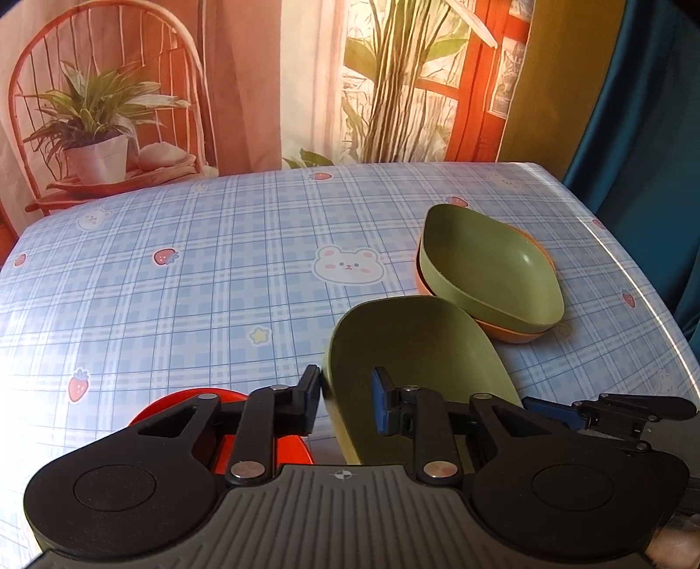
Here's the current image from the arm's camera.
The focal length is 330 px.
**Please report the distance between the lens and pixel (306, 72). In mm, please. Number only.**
400

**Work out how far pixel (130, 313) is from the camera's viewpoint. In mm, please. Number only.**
254

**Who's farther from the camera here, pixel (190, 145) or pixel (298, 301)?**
pixel (190, 145)

